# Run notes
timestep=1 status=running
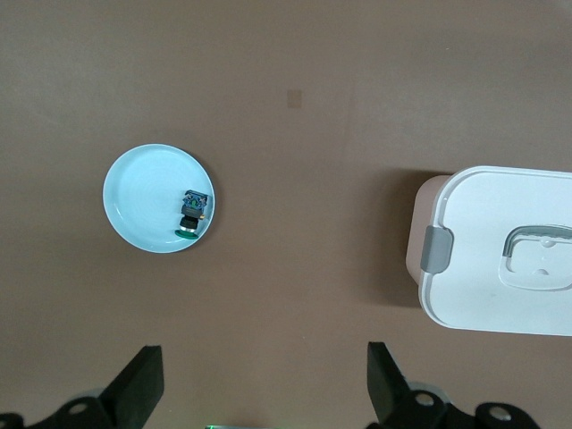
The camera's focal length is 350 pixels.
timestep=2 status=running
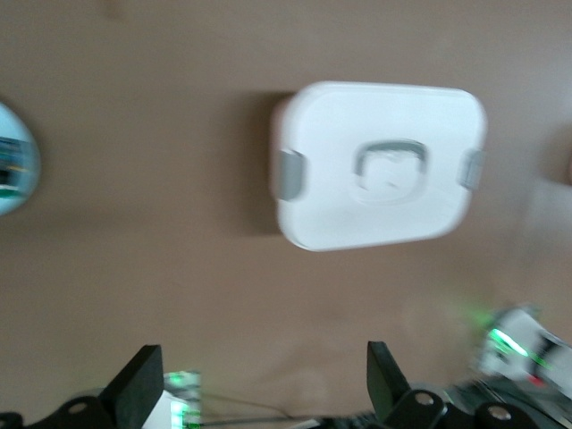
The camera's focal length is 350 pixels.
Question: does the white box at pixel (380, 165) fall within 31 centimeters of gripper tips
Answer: no

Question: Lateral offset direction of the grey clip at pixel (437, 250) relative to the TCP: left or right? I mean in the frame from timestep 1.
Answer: right

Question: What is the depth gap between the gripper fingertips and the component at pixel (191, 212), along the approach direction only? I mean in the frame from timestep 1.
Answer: 41.7 centimeters

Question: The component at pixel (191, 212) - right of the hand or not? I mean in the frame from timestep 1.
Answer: no

